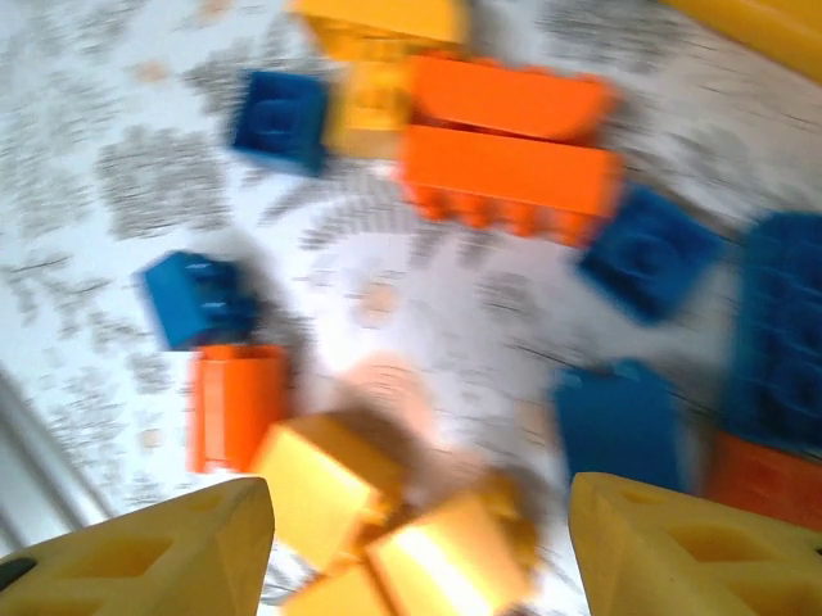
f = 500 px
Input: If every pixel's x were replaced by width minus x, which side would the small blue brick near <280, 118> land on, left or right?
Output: right
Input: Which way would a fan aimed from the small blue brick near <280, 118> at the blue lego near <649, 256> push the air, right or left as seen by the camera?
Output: right
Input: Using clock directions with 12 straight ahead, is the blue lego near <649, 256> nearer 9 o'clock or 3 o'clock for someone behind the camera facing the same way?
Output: 3 o'clock
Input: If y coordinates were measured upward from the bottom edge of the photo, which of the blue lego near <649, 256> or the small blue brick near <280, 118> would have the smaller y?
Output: the blue lego
